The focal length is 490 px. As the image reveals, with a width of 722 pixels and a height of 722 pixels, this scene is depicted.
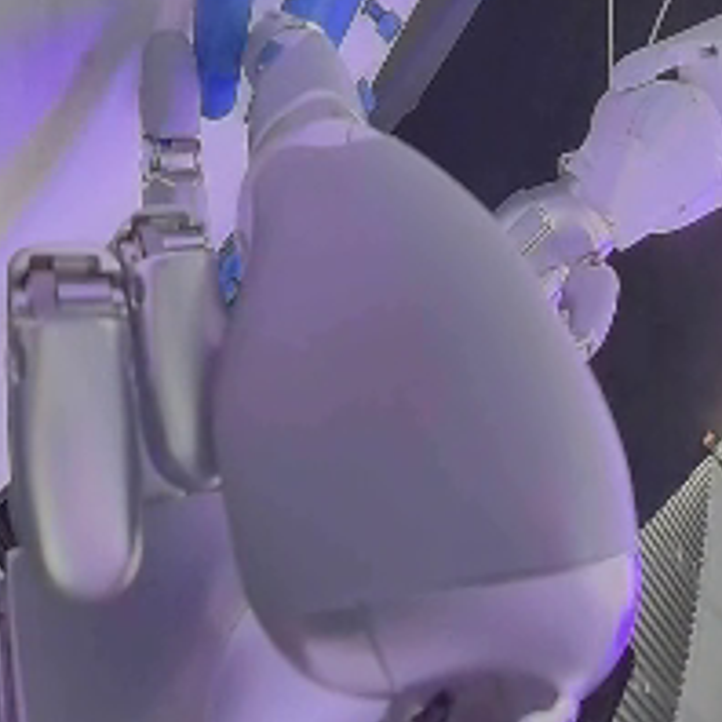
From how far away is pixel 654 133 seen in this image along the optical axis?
1.034 feet

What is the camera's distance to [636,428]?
44.40 inches

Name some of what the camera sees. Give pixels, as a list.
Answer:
- taller blue block (231,9)

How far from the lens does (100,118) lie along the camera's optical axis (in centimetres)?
11.6

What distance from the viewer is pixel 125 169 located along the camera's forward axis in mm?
148

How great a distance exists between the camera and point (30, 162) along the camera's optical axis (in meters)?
0.10

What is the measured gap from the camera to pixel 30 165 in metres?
0.10

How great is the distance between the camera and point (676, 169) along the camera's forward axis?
0.32m

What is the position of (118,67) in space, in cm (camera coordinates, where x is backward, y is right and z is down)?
(-10.7, -6.3, -6.0)

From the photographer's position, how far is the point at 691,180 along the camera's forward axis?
1.030 feet
